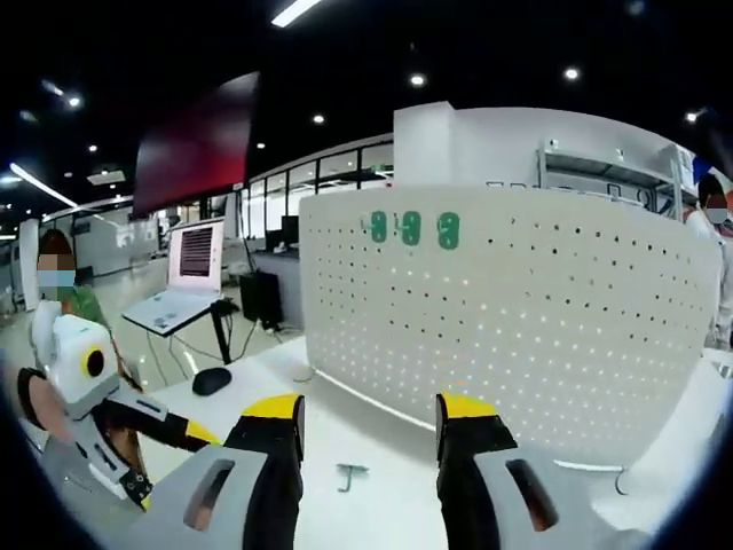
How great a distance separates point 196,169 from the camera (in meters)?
0.473

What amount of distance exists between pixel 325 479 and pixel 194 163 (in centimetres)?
76.2

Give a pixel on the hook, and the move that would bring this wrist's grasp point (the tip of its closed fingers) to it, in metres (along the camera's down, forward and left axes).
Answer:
(351, 471), offset (0.205, 0.133, 0.038)

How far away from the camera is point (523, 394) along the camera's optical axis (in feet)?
0.800

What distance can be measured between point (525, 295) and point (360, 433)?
1.046ft

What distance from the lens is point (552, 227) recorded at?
0.648 feet

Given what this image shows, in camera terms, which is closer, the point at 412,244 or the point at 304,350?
the point at 412,244

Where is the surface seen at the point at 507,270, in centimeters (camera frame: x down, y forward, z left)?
(-1.4, 24.0, -15.4)

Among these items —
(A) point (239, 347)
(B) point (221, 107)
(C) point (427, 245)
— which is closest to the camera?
(C) point (427, 245)

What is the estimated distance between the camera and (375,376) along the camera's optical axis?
1.308ft

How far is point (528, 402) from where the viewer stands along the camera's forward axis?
0.240 meters

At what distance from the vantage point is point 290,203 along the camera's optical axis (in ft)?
16.086

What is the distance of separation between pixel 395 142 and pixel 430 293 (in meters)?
2.792

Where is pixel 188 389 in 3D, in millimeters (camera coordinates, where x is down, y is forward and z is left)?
(229, 378, 395)

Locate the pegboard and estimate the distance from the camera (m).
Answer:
[538,309], 0.223 m

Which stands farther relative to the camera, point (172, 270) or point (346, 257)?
point (172, 270)

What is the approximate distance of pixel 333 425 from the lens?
0.356 meters

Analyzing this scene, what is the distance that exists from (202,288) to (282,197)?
5.019 metres

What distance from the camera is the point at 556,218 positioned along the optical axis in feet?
0.633
